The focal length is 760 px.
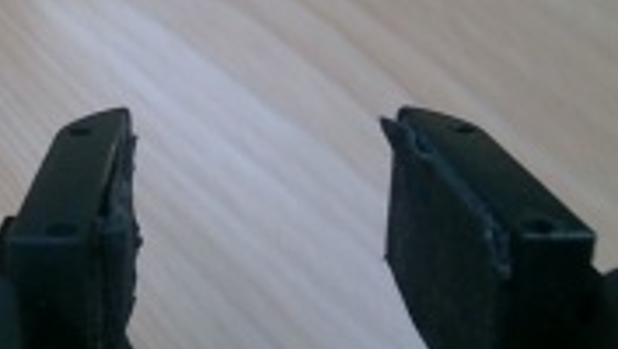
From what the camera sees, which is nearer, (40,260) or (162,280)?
(40,260)

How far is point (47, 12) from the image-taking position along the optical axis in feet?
0.654

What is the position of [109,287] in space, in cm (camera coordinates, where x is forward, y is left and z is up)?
(7.6, 2.0, -1.2)

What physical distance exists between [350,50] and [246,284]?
7.3 centimetres

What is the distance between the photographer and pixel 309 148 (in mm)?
189

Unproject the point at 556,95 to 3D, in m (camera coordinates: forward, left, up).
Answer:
(0.208, -0.063, 0.021)

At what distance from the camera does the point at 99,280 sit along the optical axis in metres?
0.073

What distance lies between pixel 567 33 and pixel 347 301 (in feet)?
0.343

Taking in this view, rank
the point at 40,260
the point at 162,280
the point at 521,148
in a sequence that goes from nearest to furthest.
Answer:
1. the point at 40,260
2. the point at 162,280
3. the point at 521,148

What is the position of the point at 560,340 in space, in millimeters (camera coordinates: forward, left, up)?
(77, -23, -15)

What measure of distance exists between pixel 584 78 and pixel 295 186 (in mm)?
87

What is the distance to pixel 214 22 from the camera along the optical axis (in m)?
0.206

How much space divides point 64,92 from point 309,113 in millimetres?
63

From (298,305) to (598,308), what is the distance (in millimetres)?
101

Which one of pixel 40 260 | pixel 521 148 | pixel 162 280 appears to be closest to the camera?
pixel 40 260

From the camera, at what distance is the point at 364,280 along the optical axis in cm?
17.4

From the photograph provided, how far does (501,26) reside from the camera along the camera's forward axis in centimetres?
21.9

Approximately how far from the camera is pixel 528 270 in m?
0.074

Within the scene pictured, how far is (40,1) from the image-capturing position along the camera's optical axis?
20.1 centimetres

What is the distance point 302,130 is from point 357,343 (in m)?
0.054

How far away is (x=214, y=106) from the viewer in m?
0.191

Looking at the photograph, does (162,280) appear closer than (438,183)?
No
